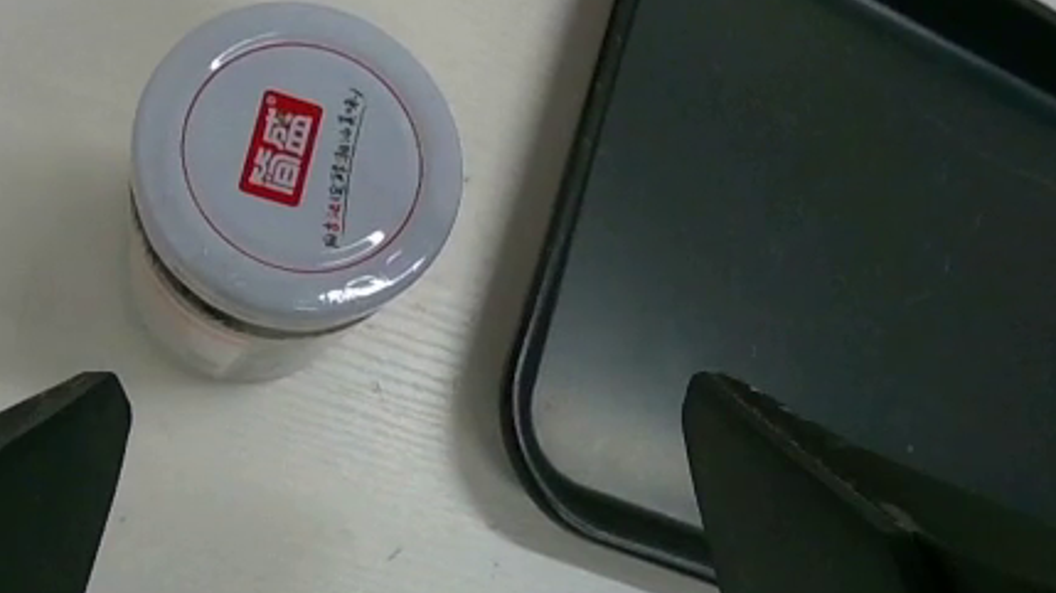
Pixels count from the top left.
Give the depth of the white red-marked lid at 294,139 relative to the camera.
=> 17.7 centimetres or so.
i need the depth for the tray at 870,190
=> Depth: 33.6 centimetres.
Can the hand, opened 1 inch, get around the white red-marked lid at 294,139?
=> No.
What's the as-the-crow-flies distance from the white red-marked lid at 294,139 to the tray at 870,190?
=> Roughly 24.0 centimetres in a straight line.
